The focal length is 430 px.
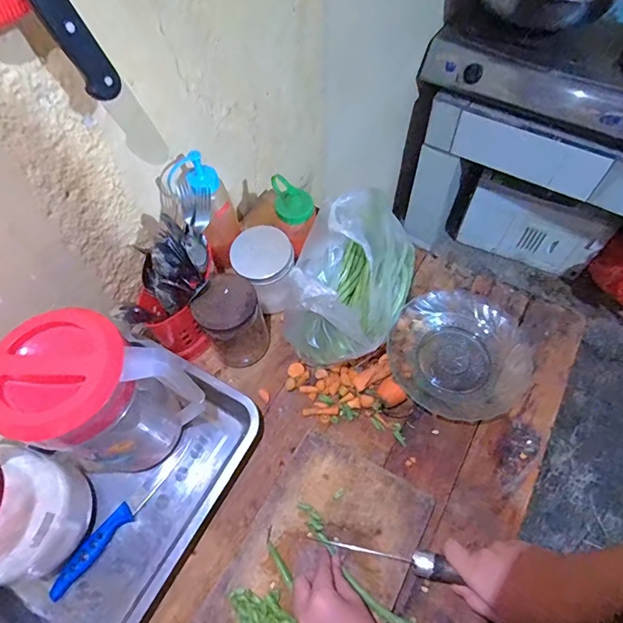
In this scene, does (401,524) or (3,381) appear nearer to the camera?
(3,381)

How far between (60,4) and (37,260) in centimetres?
25.7

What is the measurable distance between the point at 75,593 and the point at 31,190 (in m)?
0.45

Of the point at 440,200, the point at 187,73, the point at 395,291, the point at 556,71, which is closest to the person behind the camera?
the point at 187,73

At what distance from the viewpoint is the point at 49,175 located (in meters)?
0.44

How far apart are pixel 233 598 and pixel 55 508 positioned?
0.710 feet

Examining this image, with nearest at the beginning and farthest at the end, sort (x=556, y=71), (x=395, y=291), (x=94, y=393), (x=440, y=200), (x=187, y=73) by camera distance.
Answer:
(x=94, y=393)
(x=187, y=73)
(x=395, y=291)
(x=556, y=71)
(x=440, y=200)

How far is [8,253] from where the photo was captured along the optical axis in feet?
1.45

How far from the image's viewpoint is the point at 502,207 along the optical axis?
1.46 m

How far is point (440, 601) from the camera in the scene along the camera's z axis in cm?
46.9

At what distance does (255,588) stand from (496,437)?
345 millimetres

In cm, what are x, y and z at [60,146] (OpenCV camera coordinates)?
(-25.9, -17.1, 43.9)

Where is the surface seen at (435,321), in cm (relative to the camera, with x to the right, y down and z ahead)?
(18.2, 1.4, 62.5)

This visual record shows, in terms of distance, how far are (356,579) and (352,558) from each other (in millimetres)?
20

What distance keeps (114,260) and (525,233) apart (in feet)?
4.59

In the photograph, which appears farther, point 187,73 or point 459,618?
point 187,73

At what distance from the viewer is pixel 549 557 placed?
0.39 meters

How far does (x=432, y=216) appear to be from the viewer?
5.129ft

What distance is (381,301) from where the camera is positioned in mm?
610

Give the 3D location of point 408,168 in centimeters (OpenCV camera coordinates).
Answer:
(33.1, -48.5, 144.8)

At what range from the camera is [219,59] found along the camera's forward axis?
0.57 m

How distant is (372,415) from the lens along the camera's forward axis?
57.9cm

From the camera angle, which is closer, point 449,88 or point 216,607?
point 216,607
